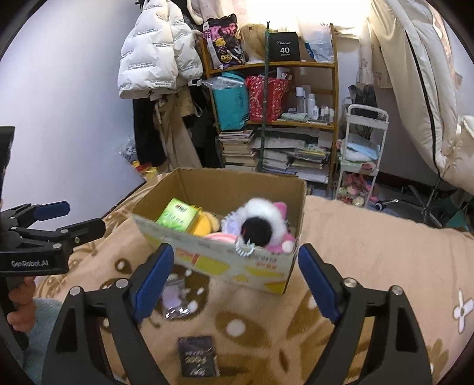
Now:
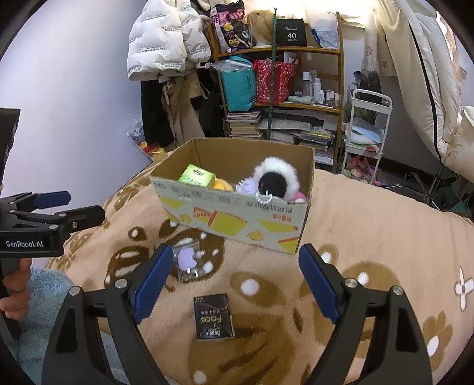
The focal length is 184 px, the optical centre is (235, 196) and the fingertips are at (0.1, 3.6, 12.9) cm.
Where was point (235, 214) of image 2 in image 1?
[217, 258]
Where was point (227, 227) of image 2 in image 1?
[211, 268]
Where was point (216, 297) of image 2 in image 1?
[200, 338]
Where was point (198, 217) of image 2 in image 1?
[181, 256]
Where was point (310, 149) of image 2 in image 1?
[301, 179]
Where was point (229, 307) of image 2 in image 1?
[214, 348]
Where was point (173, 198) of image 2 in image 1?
[155, 237]
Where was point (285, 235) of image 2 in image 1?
[271, 279]
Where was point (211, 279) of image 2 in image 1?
[195, 320]
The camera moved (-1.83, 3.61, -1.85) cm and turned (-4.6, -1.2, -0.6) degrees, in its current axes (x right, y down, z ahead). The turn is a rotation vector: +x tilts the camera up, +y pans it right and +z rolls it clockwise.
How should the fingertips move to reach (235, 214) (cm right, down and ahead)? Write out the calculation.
In image 1: (217, 258)
Lens distortion: too large to triangulate
Depth ≈ 24.4 cm
Right of the camera = (x - centre x) · depth / focal length = (235 - 235) · 24.4 / 184 = 0.0 cm
Down from the camera = (y - centre y) · depth / focal length = (214 - 196) · 24.4 / 184 = 2.4 cm
Offset = (right, down, depth) - fingertips = (0.0, 2.4, 24.4) - (0.1, 3.6, 12.9) = (-0.1, -1.2, 11.5) cm
If I closed now, would that point be between the fingertips? no
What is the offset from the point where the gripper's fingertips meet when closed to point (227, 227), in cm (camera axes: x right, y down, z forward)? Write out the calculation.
In image 1: (211, 268)
Lens distortion: too large to triangulate
Depth ≈ 27.3 cm
Right of the camera = (x - centre x) · depth / focal length = (227 - 235) · 27.3 / 184 = -1.2 cm
Down from the camera = (y - centre y) · depth / focal length = (227 - 196) · 27.3 / 184 = 4.6 cm
Offset = (right, down, depth) - fingertips = (-1.2, 4.6, 27.3) - (0.1, 3.6, 12.9) = (-1.3, 1.0, 14.4) cm
If I closed now, would that point be between the fingertips? no
